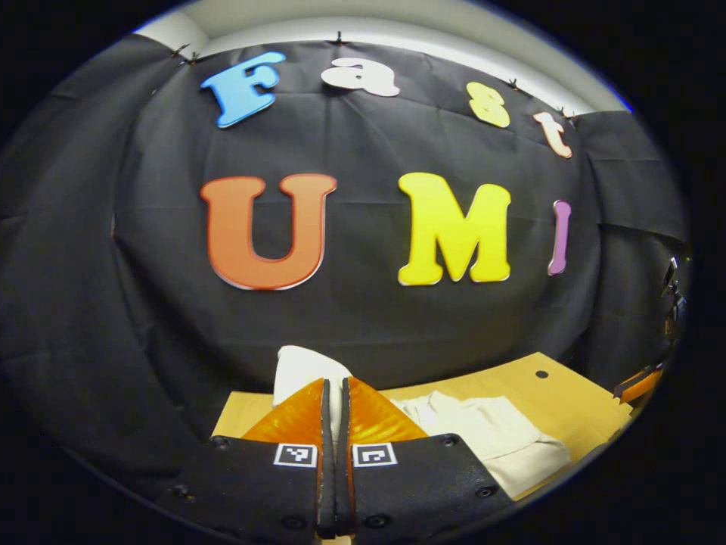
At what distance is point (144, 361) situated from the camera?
398mm

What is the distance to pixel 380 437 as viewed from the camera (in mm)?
71

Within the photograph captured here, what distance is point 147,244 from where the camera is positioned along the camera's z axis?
15.39 inches

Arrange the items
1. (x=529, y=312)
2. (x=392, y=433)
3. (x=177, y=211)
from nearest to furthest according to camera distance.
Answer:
(x=392, y=433)
(x=177, y=211)
(x=529, y=312)

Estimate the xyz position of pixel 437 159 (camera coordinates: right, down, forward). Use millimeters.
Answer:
(190, -316, 520)

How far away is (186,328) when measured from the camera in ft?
1.480

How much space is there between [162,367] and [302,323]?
443 millimetres

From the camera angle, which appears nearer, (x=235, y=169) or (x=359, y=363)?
(x=235, y=169)

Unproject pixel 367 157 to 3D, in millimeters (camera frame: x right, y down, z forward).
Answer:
(15, -295, 491)

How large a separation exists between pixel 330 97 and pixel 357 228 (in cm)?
39.7

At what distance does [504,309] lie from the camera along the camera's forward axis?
615 mm

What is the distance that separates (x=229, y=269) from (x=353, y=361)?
14.84 inches

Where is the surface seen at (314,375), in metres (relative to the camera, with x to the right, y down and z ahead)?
(-0.032, 0.079, 0.148)

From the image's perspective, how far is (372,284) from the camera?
0.529 m

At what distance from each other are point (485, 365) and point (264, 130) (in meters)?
0.960

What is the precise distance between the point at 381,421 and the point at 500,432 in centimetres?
49.2

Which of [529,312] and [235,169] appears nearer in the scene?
[235,169]

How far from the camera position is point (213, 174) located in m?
0.421

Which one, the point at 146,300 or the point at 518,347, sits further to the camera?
the point at 518,347

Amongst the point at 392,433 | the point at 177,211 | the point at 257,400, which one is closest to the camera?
the point at 392,433

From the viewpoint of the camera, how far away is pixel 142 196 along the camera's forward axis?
0.368 m

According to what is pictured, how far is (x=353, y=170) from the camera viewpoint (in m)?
0.489

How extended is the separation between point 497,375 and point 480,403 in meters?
0.189
